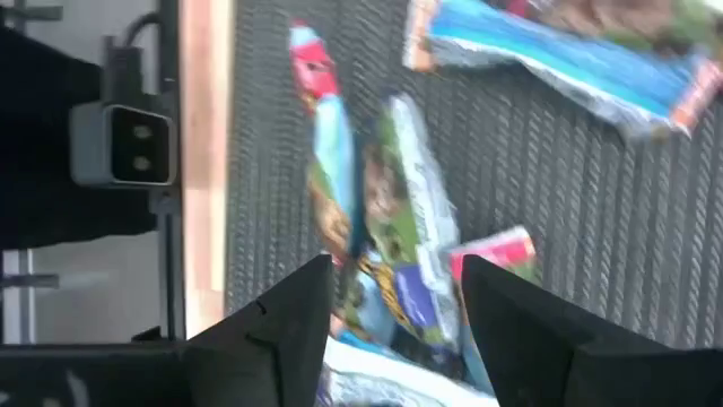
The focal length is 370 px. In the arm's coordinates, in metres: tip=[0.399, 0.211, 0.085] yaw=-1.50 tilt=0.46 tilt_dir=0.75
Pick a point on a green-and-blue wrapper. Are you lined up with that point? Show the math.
Green-and-blue wrapper: pixel (408, 244)
Spot straight below the gripper: (426, 246)
Offset right in the image ~ -0.008 m
Offset up in the image ~ 0.001 m
Image right, in the arm's axes = (cos(yaw), sin(yaw)) = (cos(-1.50), sin(-1.50)) = (0.071, -0.997)
Image up, in the arm's axes = (-sin(yaw), cos(yaw)) = (0.997, 0.071)
Move = offset right * image right + offset up * image up = -0.008 * (0.071, -0.997) + 0.001 * (0.997, 0.071) = (0.000, 0.008) m
New position = tip + move = (0.399, 0.211) + (0.000, 0.008) = (0.399, 0.219) m
Distance to move = sqrt(0.000**2 + 0.008**2) = 0.008 m
Lined up (within 0.02 m)? 0.008 < 0.02, so yes
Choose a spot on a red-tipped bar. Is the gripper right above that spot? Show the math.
Red-tipped bar: pixel (322, 147)
Spot straight below the gripper: (426, 246)
Offset right in the image ~ -0.050 m
Offset up in the image ~ 0.047 m
Image right, in the arm's axes = (cos(yaw), sin(yaw)) = (cos(-1.50), sin(-1.50)) = (0.071, -0.997)
Image up, in the arm's axes = (-sin(yaw), cos(yaw)) = (0.997, 0.071)
Move = offset right * image right + offset up * image up = -0.050 * (0.071, -0.997) + 0.047 * (0.997, 0.071) = (0.043, 0.053) m
New position = tip + move = (0.399, 0.211) + (0.043, 0.053) = (0.442, 0.264) m
Distance to move = sqrt(0.043**2 + 0.053**2) = 0.068 m
Lined up (within 0.02 m)? 0.068 >= 0.02, so no
